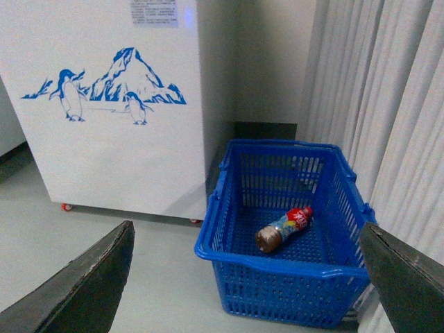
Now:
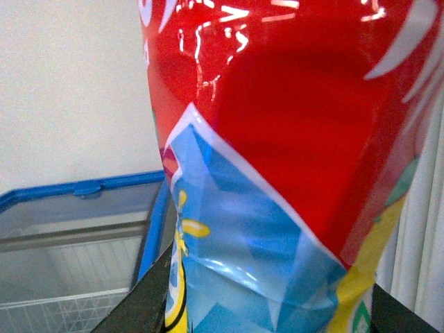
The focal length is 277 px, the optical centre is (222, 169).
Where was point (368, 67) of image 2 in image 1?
out of view
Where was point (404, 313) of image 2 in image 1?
on the gripper
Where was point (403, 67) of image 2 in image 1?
out of view
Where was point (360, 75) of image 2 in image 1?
out of view
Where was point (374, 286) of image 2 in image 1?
on the gripper
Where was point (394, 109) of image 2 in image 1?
out of view
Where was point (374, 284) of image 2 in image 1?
on the gripper
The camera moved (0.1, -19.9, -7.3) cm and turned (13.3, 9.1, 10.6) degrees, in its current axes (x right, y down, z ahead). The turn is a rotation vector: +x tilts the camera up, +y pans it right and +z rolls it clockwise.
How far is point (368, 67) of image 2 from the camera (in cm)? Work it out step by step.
Match in image 1: out of view, so can't triangulate
Depth by eye ~ 5.5 cm
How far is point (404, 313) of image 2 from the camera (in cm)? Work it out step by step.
Match in image 1: it moves with the camera, so can't triangulate
Depth by eye ~ 6.2 cm
